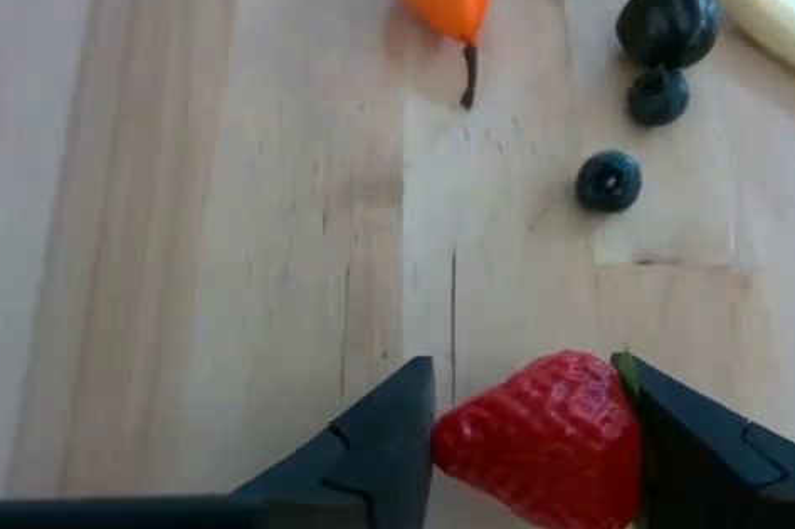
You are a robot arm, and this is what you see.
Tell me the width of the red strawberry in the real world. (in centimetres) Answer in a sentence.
To grasp the red strawberry, the gripper must open about 3.4 cm.
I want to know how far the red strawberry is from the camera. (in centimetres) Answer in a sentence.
The distance from the camera to the red strawberry comes out to 8.6 cm.
